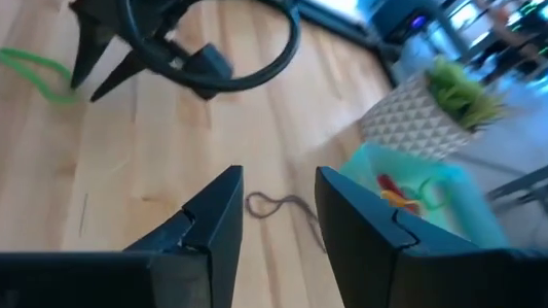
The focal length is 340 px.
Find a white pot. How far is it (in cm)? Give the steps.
Location: (406, 124)
Opposite edges: (386, 97), (437, 159)
Span in pixels = sqrt((437 - 386)^2 + (159 - 97)^2) = 80 px
Actual span: about 11.8 cm
Depth = focal length * actual span / span in pixels = 340 * 11.8 / 80 = 50.2 cm
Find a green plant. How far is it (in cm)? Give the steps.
Location: (470, 106)
Opposite edges: (431, 69), (491, 122)
Span in pixels = sqrt((491 - 431)^2 + (122 - 69)^2) = 80 px
Actual span: about 10.7 cm
Depth = focal length * actual span / span in pixels = 340 * 10.7 / 80 = 45.5 cm
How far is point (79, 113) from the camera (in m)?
0.308
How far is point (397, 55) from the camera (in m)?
0.806
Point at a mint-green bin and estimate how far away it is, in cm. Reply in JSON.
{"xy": [466, 217], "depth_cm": 52.9}
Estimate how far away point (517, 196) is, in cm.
288.9
